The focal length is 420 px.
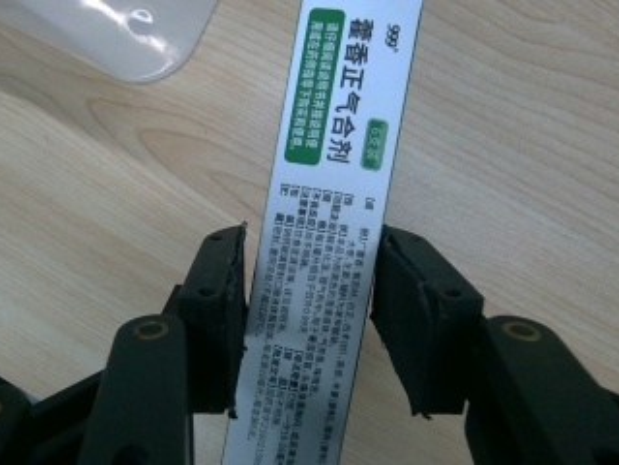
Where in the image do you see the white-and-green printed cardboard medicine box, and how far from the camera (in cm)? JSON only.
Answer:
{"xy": [331, 194], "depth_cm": 8.9}

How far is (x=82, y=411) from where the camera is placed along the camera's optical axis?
0.202ft

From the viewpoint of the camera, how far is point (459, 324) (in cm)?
7.4

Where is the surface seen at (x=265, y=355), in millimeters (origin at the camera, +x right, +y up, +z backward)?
(-10, -27, -91)

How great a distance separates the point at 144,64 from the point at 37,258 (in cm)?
10.4

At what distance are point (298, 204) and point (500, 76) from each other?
0.147 m

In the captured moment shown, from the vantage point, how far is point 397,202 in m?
0.191

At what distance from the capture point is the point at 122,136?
0.617 ft

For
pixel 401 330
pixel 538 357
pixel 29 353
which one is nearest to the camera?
pixel 538 357

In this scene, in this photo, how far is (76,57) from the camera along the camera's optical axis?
0.187 m

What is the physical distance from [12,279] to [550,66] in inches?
10.38

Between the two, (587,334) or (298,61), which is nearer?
(298,61)

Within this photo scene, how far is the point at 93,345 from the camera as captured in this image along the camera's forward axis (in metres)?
0.188

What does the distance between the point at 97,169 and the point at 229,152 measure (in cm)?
6.3

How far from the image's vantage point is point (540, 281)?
19.3cm

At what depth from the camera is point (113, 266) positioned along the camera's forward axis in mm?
188

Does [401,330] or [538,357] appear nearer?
[538,357]

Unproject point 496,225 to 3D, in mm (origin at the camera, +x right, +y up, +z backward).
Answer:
(82, 3, -192)
